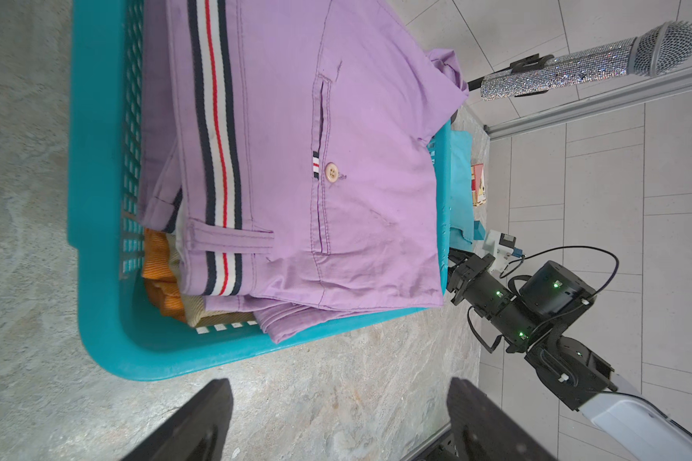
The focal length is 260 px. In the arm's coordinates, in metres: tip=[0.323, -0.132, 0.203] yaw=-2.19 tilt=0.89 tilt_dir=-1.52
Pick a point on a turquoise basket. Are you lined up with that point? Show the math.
Turquoise basket: at (99, 160)
Going straight down, the gripper lands at: (240, 322)
Error right in the image: about -0.067 m
Error up in the image: about 0.082 m
Image right, in the arm's axes = (cos(yaw), sin(yaw)) = (cos(-2.19), sin(-2.19)) = (-0.580, -0.814)
Image up, in the arm's axes = (-sin(yaw), cos(yaw)) = (0.814, -0.580)
Move = error right * image right + error up * image up = -0.067 * (-0.580, -0.814) + 0.082 * (0.814, -0.580) = (0.106, 0.007) m
New position = tip + move = (0.323, -0.132) + (0.106, 0.007) = (0.429, -0.125) m
Distance to move = sqrt(0.106^2 + 0.007^2) = 0.106 m
Lined up (within 0.02 m)? 0.106 >= 0.02, so no
